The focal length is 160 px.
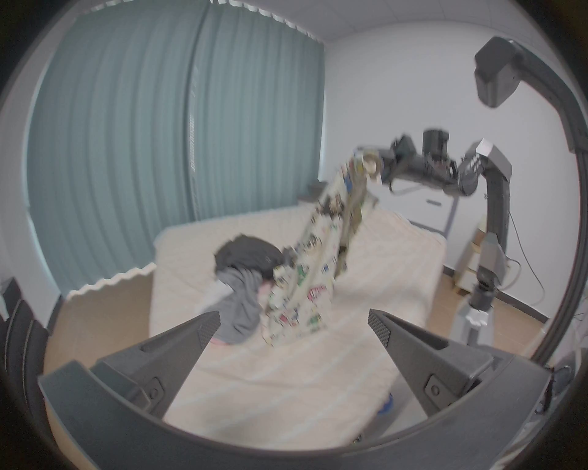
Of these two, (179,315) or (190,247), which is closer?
(179,315)

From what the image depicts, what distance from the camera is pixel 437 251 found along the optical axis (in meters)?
0.850

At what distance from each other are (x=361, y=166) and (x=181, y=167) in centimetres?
144.3

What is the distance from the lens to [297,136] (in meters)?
1.785

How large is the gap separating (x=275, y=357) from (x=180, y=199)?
1423 millimetres

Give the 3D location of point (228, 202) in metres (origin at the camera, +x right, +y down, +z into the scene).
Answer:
(-0.661, -0.332, 1.533)

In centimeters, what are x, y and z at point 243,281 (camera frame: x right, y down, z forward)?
(-15.3, 14.3, 45.8)

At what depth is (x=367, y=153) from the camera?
227 mm

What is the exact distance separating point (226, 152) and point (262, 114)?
0.571 m

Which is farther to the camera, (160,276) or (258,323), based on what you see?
(160,276)

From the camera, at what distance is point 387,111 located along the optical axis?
1.269m

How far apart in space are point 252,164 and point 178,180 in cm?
74.9

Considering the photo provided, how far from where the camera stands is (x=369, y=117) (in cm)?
145.1

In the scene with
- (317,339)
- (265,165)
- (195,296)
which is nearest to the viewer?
(317,339)

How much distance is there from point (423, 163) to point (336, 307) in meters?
0.469

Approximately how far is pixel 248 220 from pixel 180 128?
0.978m

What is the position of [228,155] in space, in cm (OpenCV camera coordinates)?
(-61.8, -75.6, 135.5)

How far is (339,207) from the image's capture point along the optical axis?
0.284 meters

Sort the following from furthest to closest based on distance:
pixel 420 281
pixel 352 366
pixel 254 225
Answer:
pixel 254 225 → pixel 420 281 → pixel 352 366

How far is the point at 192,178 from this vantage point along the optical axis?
1193mm

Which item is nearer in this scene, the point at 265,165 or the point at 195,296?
the point at 195,296

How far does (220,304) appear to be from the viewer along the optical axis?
1.304ft

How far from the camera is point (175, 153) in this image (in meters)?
1.034
